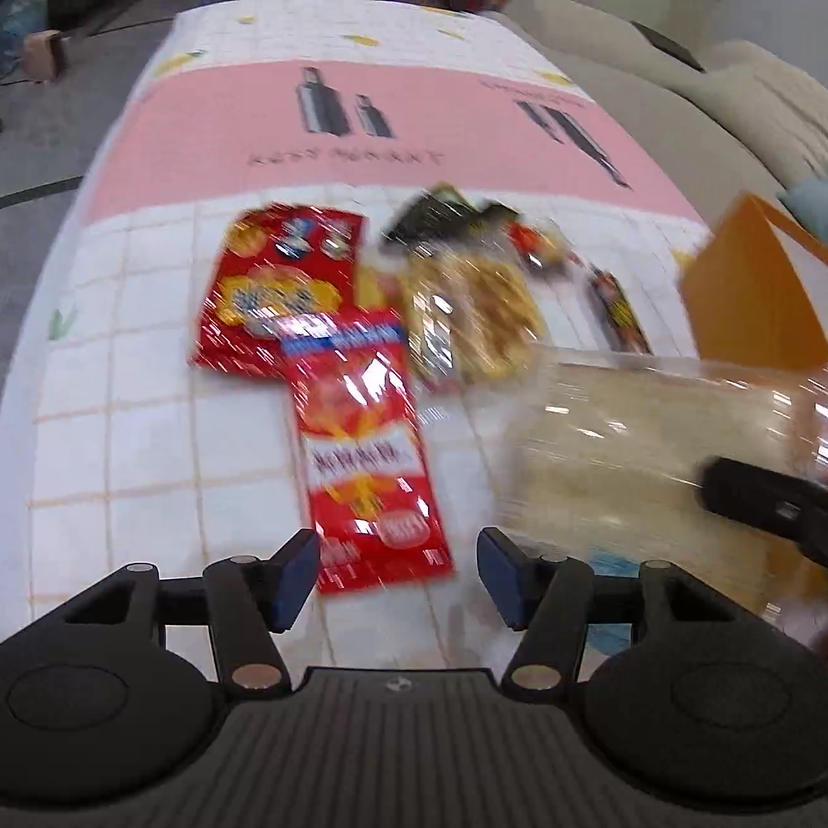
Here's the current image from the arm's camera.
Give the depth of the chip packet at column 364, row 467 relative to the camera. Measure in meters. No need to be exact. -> Roughly 0.21m from the viewpoint.
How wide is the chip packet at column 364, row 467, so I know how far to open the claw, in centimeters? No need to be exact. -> The chip packet at column 364, row 467: about 5cm.
